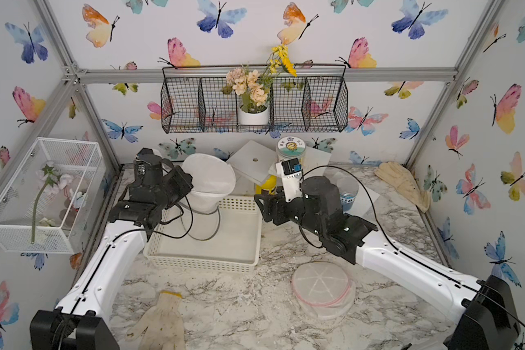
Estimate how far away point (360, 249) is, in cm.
54.5
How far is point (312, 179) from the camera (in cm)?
61.5
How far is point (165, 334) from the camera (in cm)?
83.1
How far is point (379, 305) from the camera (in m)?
0.886
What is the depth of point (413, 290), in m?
0.498
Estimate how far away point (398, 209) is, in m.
1.100
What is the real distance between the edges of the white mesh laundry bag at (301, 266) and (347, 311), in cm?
17.8
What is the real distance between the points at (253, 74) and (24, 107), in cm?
59.8
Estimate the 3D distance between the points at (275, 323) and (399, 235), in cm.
51.8
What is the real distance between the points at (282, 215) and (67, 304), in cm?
43.9
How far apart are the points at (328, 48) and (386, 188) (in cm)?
55.8
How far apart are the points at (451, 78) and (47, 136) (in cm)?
117.9
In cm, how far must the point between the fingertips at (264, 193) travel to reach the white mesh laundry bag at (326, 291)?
32.6
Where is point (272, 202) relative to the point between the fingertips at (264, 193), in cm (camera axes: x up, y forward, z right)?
-2.1, -8.9, 1.3
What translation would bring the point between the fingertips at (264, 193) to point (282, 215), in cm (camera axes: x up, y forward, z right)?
-5.2, -8.2, 3.5
